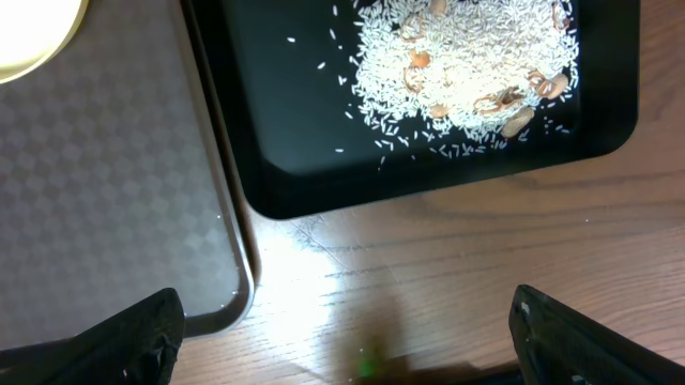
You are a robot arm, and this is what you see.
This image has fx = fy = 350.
Of the two, the spot at pixel column 301, row 52 and the spot at pixel column 65, row 360, the farther is the spot at pixel column 301, row 52.
Measured point to point, the spot at pixel column 301, row 52 and the spot at pixel column 294, row 162 are 8.0cm apart.
The range from the camera to the spot at pixel column 294, row 162 is 26.9cm.
In this image, the depth of the spot at pixel column 121, row 249 is roughly 28.2cm.
